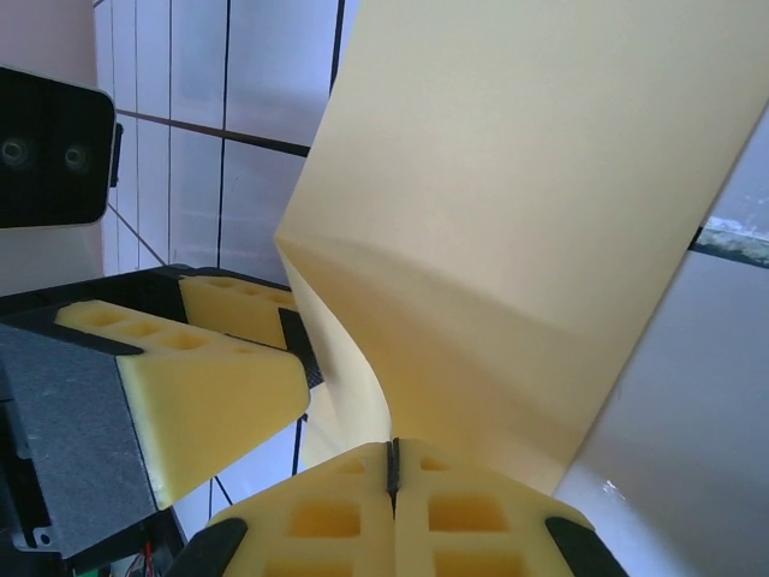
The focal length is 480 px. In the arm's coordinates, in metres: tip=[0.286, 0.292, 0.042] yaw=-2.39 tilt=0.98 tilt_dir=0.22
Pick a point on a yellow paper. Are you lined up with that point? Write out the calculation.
Yellow paper: pixel (519, 162)
Spot straight below the gripper: (497, 434)
Offset right in the image ≈ 0.009 m
Offset up in the image ≈ 0.061 m
Image right, in the arm's axes = (cos(yaw), sin(yaw)) = (cos(-2.39), sin(-2.39)) = (-0.731, -0.683)
Image up, in the arm's axes = (-sin(yaw), cos(yaw)) = (0.683, -0.731)
Move = offset right × image right + offset up × image up = 0.009 × (-0.731, -0.683) + 0.061 × (0.683, -0.731) = (0.035, -0.051) m
New position = tip + move = (0.286, 0.292) + (0.035, -0.051) = (0.321, 0.241) m
Length of the move = √(0.035² + (-0.051)²) = 0.062 m
Lined up (within 0.02 m)? 0.062 ≥ 0.02, so no
